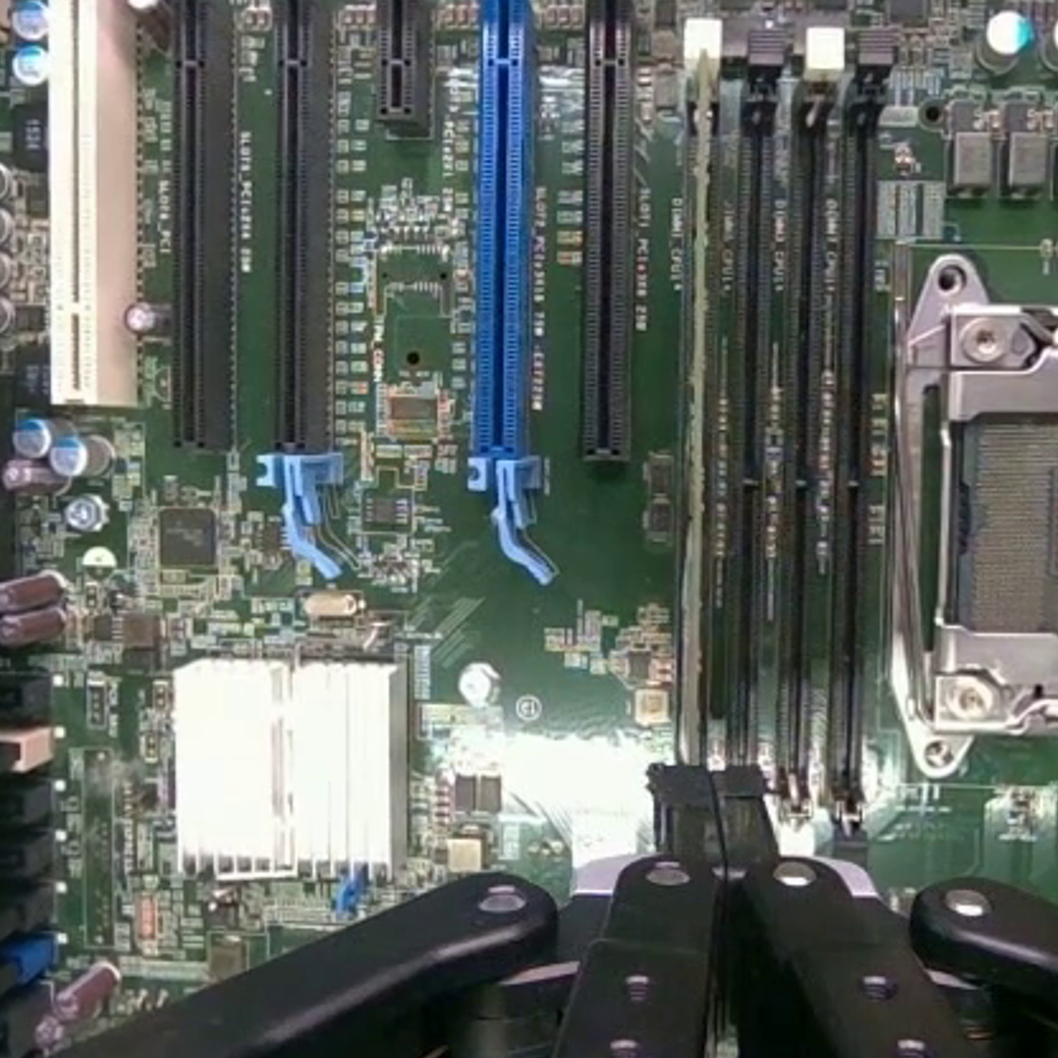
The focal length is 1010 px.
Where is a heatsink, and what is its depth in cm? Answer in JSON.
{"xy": [291, 754], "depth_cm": 19.6}
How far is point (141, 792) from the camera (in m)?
0.21
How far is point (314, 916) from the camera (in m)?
0.21
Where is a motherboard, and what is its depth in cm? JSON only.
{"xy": [596, 324], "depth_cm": 19.8}
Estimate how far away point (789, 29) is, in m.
0.20
